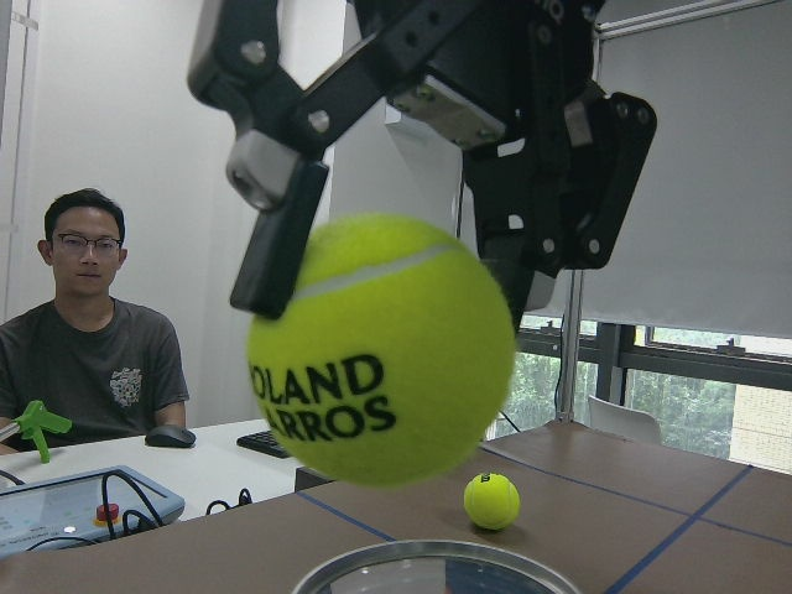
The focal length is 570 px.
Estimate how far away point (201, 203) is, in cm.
262.1
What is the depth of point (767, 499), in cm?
91.1
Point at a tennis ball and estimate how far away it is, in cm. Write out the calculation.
Pixel: (380, 371)
Edges: (308, 466), (460, 243)
Apparent span = sqrt((460 - 308)^2 + (466 - 243)^2) = 270 px
Actual span ≈ 6.3 cm
Depth = focal length * actual span / apparent span = 570 * 6.3 / 270 = 13.3 cm
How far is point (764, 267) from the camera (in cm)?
228.0
